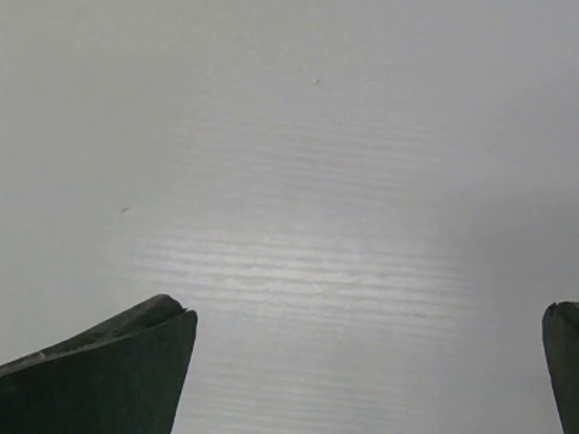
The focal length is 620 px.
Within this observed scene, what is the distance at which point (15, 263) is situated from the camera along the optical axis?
334 millimetres

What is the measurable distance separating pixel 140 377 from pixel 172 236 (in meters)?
0.195

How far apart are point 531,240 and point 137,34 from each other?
0.232 metres

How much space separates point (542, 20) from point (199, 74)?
0.176 m

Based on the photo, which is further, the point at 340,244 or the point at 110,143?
the point at 110,143

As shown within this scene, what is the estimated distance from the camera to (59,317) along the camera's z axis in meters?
0.321

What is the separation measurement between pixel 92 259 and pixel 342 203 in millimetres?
129

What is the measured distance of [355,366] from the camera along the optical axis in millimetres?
278

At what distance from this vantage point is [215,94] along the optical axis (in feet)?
1.075

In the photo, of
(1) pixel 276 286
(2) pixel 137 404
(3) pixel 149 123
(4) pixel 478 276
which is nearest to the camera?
(2) pixel 137 404

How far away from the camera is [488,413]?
0.846 ft

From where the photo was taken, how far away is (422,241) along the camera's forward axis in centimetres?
28.2

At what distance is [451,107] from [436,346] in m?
0.115

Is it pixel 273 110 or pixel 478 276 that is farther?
pixel 273 110

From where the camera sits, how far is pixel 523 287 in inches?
10.47

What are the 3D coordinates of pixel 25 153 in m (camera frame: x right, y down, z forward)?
(-0.138, -0.033, 0.348)

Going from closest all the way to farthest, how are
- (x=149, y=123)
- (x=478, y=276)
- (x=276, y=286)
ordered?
(x=478, y=276) < (x=276, y=286) < (x=149, y=123)

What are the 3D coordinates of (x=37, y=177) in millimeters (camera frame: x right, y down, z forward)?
(-129, -20, 342)

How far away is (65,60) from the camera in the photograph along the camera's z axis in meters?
0.355

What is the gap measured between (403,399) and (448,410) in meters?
0.020

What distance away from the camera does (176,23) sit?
13.51 inches

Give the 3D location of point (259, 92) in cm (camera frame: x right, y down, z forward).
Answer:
(-1.4, -6.4, 32.2)

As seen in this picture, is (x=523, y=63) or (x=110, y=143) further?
(x=110, y=143)
